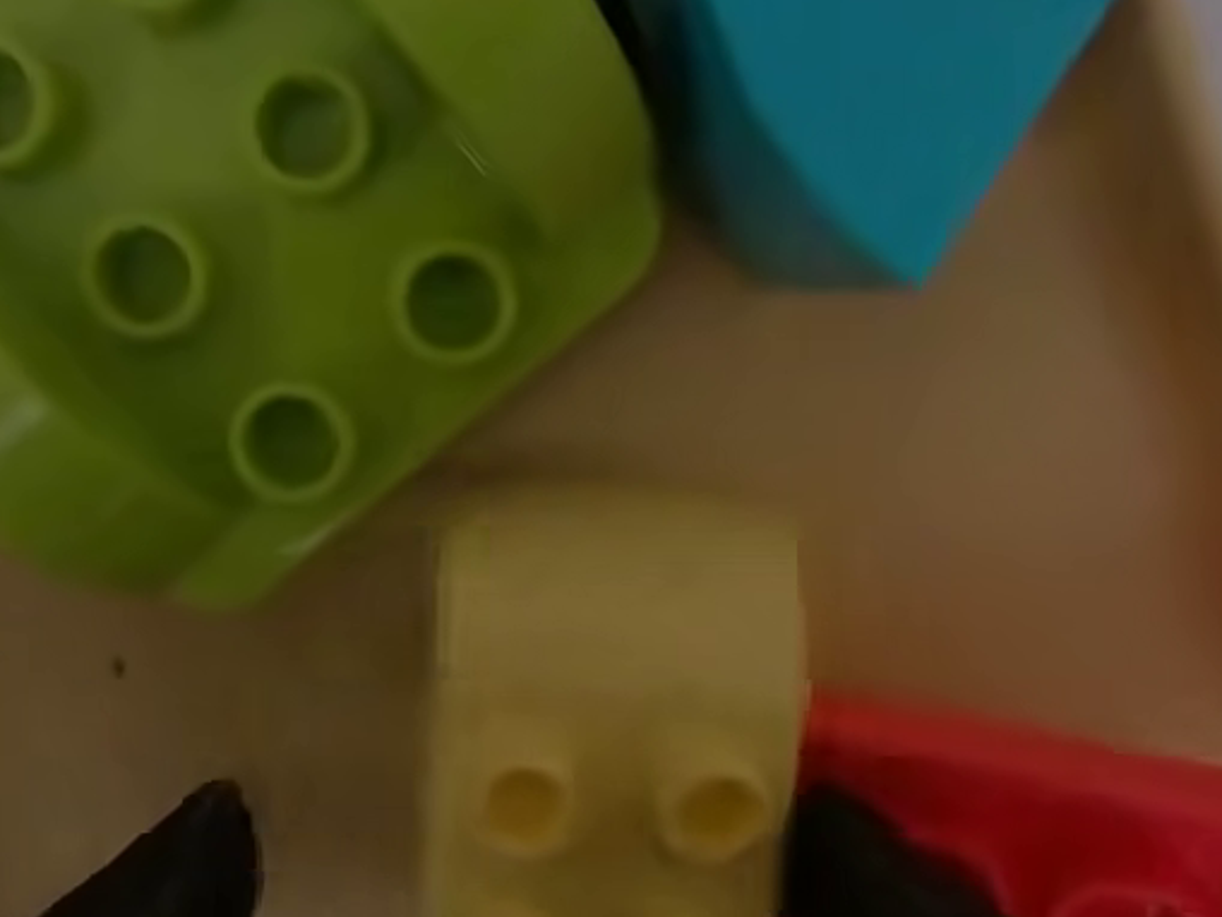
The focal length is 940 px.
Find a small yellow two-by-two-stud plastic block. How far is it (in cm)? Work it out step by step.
Location: (613, 632)
Opposite edges: (425, 757), (795, 774)
Size in the image = sqrt((795 - 425)^2 + (774 - 757)^2) = 370 px
Real size ≈ 3.2 cm
Depth = focal length * real size / size in the image = 940 * 3.2 / 370 = 8.1 cm
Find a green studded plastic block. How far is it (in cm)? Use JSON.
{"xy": [212, 222], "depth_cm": 7.1}
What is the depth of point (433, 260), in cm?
7.2
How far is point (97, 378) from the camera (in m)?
0.070
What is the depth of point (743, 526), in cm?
9.0
